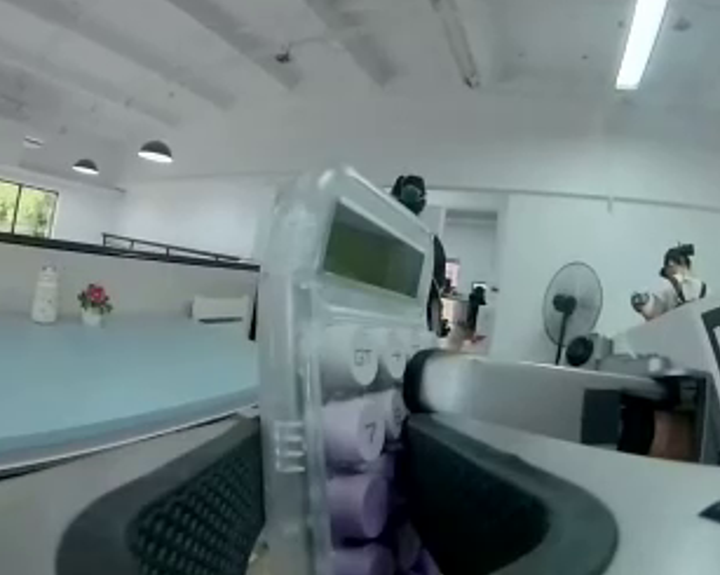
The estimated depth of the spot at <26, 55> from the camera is 9.8 ft.
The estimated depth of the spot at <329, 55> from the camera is 12.2 ft.
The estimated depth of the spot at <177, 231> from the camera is 18.1 ft.
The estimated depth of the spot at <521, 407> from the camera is 0.4 ft.
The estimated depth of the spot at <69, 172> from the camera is 16.8 ft.
